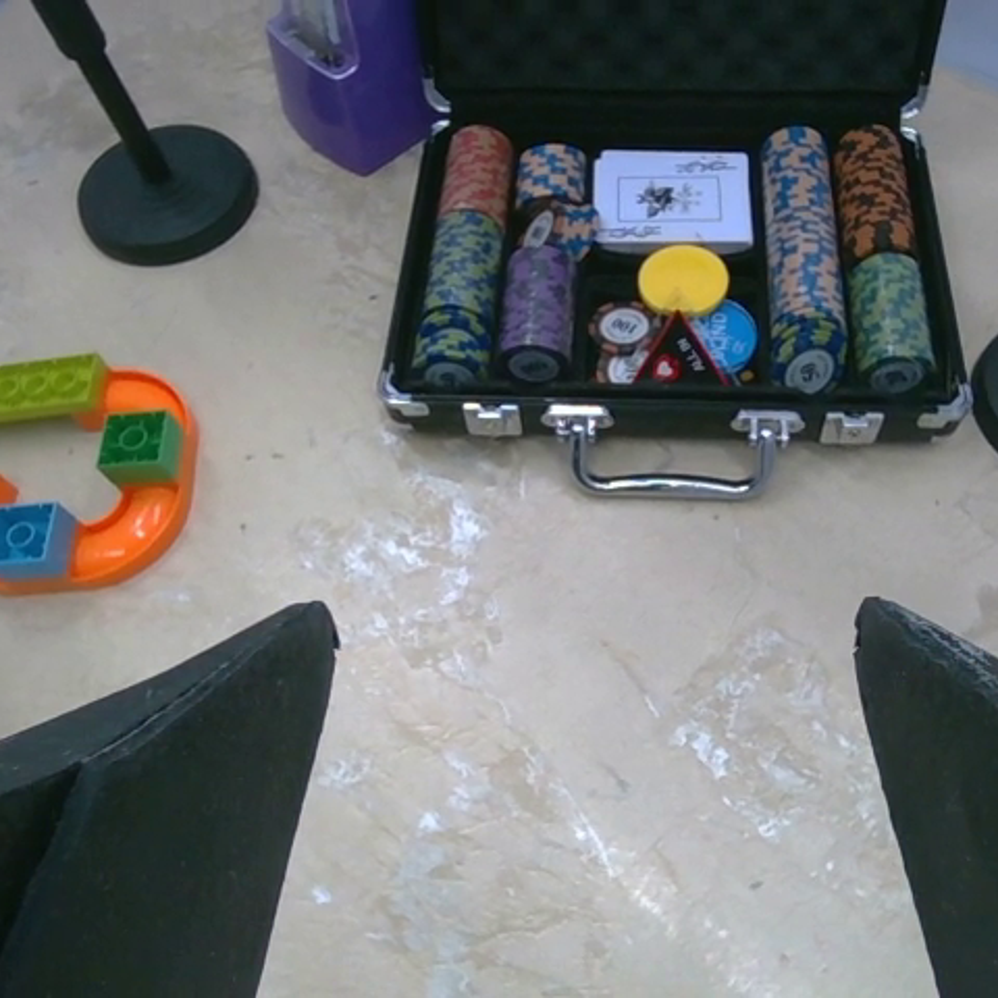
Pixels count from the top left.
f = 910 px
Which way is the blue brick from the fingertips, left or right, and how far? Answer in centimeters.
left: 27.0 centimetres

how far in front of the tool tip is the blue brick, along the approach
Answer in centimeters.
19.7 centimetres

